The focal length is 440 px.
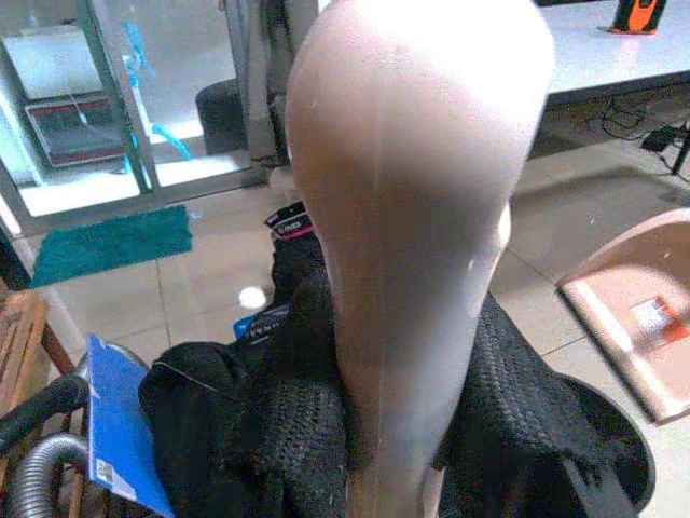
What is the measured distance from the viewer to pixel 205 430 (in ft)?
1.829

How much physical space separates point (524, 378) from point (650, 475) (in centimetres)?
67.5

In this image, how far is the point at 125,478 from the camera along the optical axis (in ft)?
1.620

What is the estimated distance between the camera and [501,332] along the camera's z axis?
0.070 meters

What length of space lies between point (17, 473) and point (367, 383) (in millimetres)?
638

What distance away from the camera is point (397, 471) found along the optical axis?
0.216ft

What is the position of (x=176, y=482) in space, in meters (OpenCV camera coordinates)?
(-0.209, 0.271, 0.532)

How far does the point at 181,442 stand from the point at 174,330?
0.607 m

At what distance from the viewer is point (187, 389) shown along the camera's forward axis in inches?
23.52

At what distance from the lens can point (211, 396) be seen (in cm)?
58.1

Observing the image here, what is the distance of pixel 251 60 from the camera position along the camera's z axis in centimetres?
140.1

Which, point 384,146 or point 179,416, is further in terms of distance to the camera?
point 179,416

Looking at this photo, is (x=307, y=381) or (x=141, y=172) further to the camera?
(x=141, y=172)

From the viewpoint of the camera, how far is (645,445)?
590mm

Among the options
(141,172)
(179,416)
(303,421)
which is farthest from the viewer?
(141,172)

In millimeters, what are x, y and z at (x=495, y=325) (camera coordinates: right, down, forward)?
(24, 10, 70)

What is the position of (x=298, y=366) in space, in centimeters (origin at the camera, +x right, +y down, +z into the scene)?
(-0.7, 1.5, 6.3)

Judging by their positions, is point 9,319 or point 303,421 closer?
point 303,421

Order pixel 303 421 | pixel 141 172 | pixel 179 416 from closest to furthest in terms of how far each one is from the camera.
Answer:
1. pixel 303 421
2. pixel 179 416
3. pixel 141 172

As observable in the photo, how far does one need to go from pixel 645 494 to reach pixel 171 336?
0.992 meters

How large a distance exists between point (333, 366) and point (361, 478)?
20mm

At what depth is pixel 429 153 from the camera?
0.057m

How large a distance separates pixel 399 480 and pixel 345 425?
12 millimetres
